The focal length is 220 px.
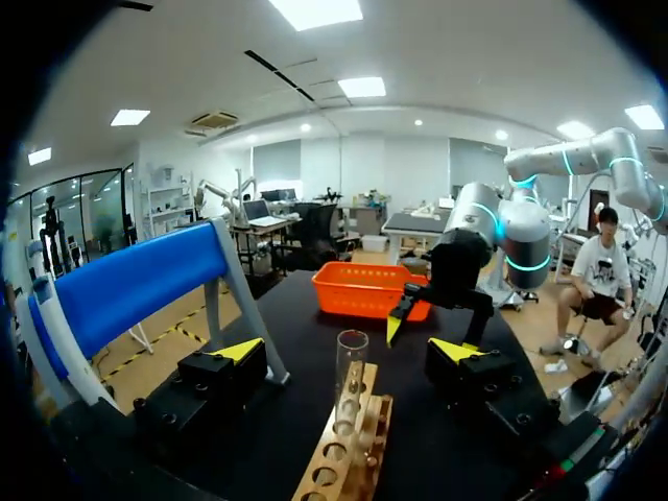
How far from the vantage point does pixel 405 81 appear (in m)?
2.137

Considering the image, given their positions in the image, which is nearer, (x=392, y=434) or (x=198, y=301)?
(x=392, y=434)

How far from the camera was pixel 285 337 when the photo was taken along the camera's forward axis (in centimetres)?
44.6

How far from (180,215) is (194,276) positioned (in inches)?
189.07

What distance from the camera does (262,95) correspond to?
242.6 centimetres

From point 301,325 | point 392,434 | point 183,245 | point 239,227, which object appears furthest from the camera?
point 239,227

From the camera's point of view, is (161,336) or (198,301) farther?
(198,301)

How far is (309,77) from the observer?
2.088 meters

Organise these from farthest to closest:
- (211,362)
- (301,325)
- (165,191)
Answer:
(165,191) → (301,325) → (211,362)

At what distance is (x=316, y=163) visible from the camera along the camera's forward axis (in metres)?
5.190

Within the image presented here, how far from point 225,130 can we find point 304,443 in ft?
17.032

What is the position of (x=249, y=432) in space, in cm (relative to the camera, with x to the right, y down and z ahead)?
(-13.4, 24.1, 22.2)

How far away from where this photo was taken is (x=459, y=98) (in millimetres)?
2313

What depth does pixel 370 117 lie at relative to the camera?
139.75 inches

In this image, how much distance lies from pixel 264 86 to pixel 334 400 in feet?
10.959

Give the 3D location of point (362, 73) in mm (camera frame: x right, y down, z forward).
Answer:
(217, -2336, 2013)

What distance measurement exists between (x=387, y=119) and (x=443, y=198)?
2.179m

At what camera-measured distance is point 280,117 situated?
11.257ft

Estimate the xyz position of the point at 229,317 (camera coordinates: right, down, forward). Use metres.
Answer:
(-1.072, 0.520, 1.805)

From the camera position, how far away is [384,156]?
4.729 m

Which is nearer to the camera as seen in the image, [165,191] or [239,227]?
[239,227]

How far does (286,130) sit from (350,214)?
2.437 meters

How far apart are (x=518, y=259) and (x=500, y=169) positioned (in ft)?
18.618
